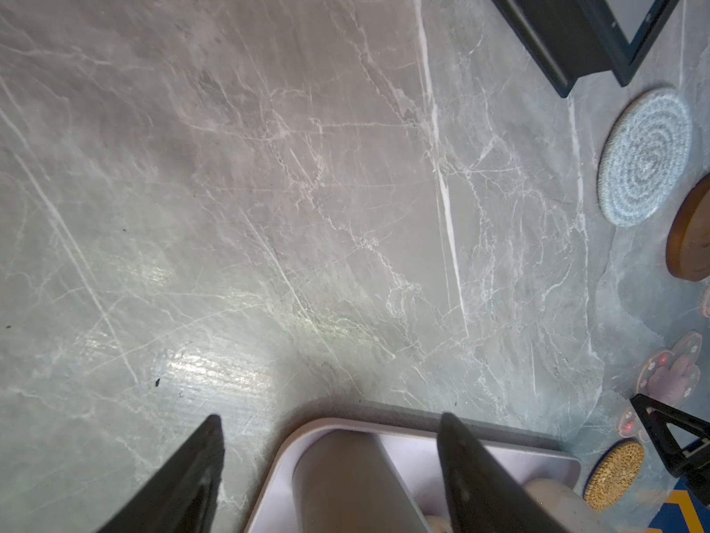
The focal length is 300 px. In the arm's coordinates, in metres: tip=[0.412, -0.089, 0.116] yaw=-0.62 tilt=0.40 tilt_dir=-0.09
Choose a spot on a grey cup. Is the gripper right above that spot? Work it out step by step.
Grey cup: pixel (344, 483)
Spot straight below the gripper: (278, 304)
Gap right in the picture ~ 0.031 m
Gap up in the picture ~ -0.108 m
Picture right, in the arm's axes = (cos(yaw), sin(yaw)) = (cos(-0.62), sin(-0.62)) = (0.814, -0.581)
Picture up, in the arm's axes = (-sin(yaw), cos(yaw)) = (0.581, 0.814)
Move = gap right * picture right + gap up * picture up = 0.031 * (0.814, -0.581) + (-0.108) * (0.581, 0.814) = (-0.038, -0.106) m
Target = tip + move = (0.412, -0.089) + (-0.038, -0.106) = (0.374, -0.195) m
Distance to move = sqrt((-0.038)**2 + (-0.106)**2) = 0.113 m
Lined up (within 0.02 m)? 0.113 >= 0.02, so no
